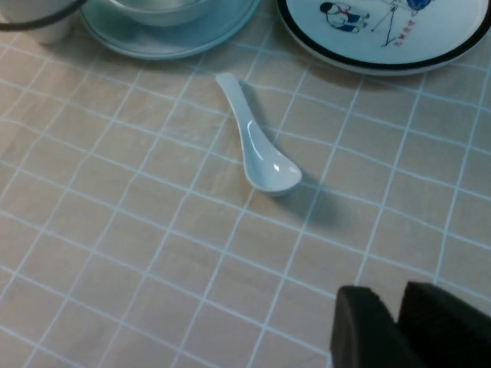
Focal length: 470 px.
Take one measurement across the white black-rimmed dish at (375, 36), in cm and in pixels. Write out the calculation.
Physical size ≈ 15.7 cm
Edges: (293, 37), (482, 37)
Size in the image = 482 - 293 = 189 px
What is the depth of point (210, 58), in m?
0.449
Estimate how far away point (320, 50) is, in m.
0.411
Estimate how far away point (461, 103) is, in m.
0.401
